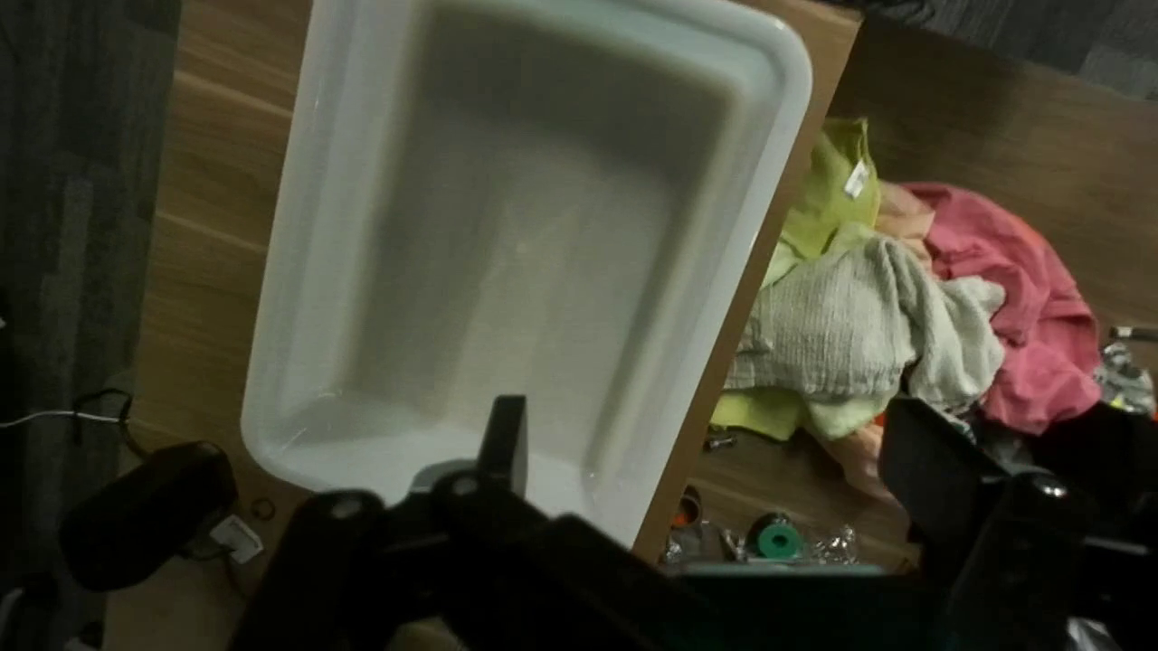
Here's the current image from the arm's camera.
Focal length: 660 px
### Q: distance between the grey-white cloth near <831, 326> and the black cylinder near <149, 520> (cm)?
76.5

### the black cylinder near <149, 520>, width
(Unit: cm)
11.5

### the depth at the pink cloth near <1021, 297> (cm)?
66.8

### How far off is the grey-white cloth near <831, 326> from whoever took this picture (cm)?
65.2

